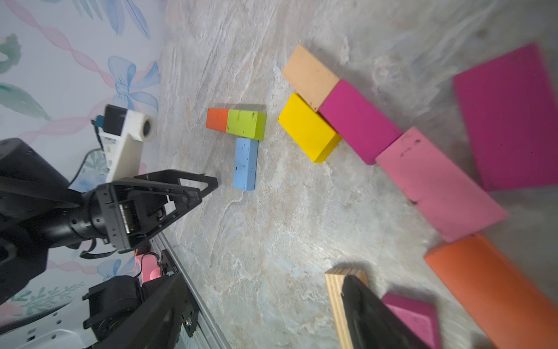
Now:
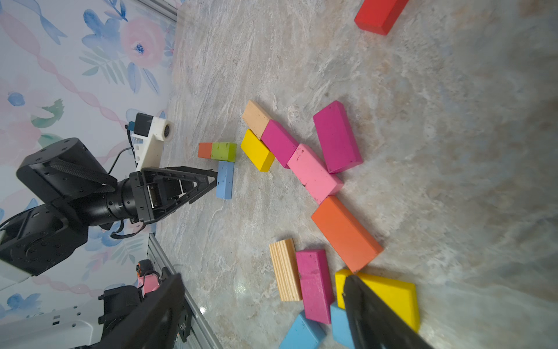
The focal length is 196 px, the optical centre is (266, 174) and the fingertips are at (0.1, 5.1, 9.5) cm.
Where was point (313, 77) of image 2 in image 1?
[445, 0]
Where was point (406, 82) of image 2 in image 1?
out of view
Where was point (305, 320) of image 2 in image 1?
out of view
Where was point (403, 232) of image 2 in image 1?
out of view
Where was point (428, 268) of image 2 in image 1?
out of view
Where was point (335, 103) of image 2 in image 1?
[528, 53]
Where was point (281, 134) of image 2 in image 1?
[366, 107]
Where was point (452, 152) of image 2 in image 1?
out of view
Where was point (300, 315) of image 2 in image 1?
out of view
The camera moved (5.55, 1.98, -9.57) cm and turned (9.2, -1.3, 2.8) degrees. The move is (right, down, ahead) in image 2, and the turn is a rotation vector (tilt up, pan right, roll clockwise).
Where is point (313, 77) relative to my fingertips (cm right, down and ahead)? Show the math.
In image 1: (445, 0)
Lens distortion: small
Without the rotation = (445, 0) rotated by (-9.2, 1.3, -2.8) degrees = (424, 40)
Shift in x = 424 − 313 = 111 px
Pixels from centre = 424 − 266 = 158 px
Depth = (focal length × move right − pixels from centre × move ahead) ÷ shift = (196 × 5.55 − 158 × (-9.57)) ÷ 111 = (1087.8 − (-1512.06)) ÷ 111 = 2599.86 ÷ 111 = 23.4 cm
Right of the camera ≈ 5.6 cm
Down from the camera ≈ -10.8 cm
From the fingertips = (right, down, depth) − fingertips = (5.6, -10.8, 23.4) − (0.1, 5.1, 9.5) = (5.5, -15.9, 13.9) cm
Would the fingertips close on that exact spot? no
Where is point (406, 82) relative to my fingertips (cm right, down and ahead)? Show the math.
In image 1: out of view, so can't triangulate
Depth ≈ 16.4 cm
Right of the camera ≈ 11.7 cm
Down from the camera ≈ -7.2 cm
From the fingertips = (right, down, depth) − fingertips = (11.7, -7.2, 16.4) − (0.1, 5.1, 9.5) = (11.6, -12.3, 6.9) cm
Would the fingertips close on that exact spot? no
